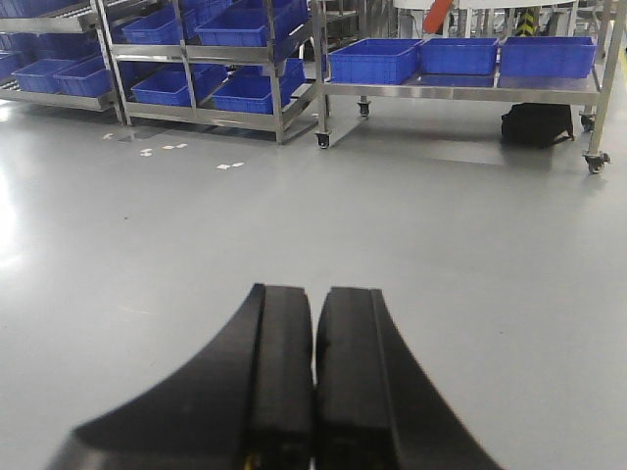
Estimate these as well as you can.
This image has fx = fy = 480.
(1) Give me the range from the camera to the point at (505, 214).
1) 1.12 metres 2) 0.37 metres 3) 1.95 metres 4) 0.64 metres
Solution: 3
(2) What distance separates the point at (208, 134) from the camera?
1) 4.53 metres 2) 3.07 metres
Solution: 2
(3) Work out how far the point at (112, 399) is from the camera's viewpoint.
1) 1.22 metres 2) 2.58 metres 3) 0.58 metres
Solution: 1
(4) Quick one: depth of the point at (555, 107)?
1) 11.42 metres 2) 2.56 metres 3) 5.40 metres
Solution: 2
